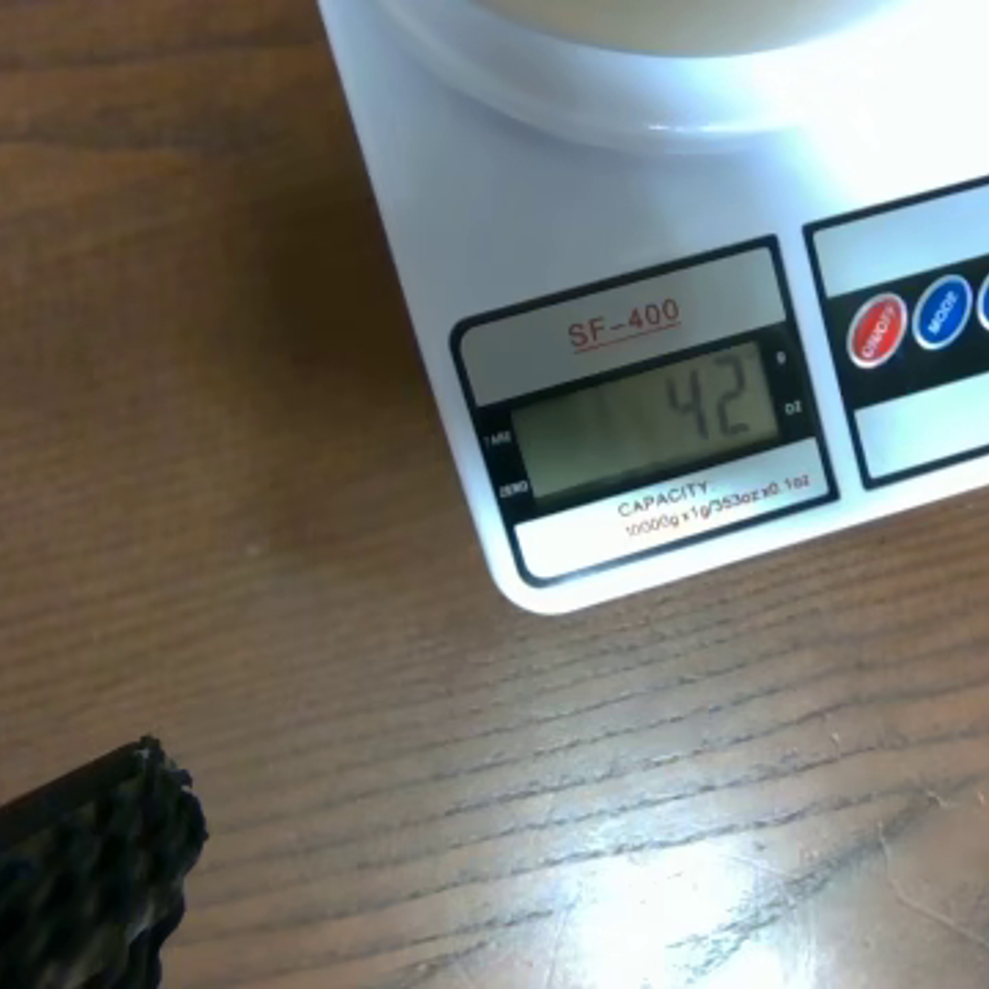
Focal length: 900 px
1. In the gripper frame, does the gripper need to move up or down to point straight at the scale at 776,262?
Up.
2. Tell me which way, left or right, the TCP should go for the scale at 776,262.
Right.
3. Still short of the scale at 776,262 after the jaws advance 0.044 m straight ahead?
Yes.
